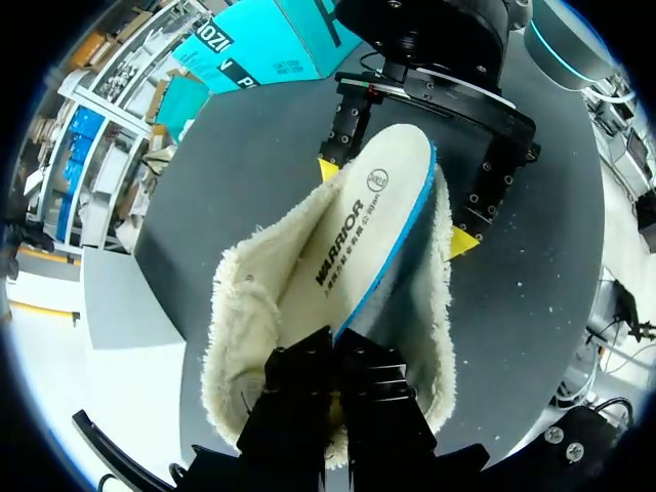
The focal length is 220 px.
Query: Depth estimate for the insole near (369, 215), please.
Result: 103 mm, roughly.
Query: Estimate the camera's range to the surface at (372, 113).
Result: Its depth is about 185 mm.
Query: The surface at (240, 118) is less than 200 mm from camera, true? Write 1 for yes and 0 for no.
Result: 0
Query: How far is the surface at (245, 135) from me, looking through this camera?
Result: The depth is 241 mm.
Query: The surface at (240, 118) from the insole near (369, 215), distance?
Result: 286 mm or so.
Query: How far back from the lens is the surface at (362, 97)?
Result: 118 mm, roughly.
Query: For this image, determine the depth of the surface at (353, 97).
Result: Close to 121 mm.
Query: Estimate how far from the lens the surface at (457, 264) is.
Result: Maybe 141 mm.
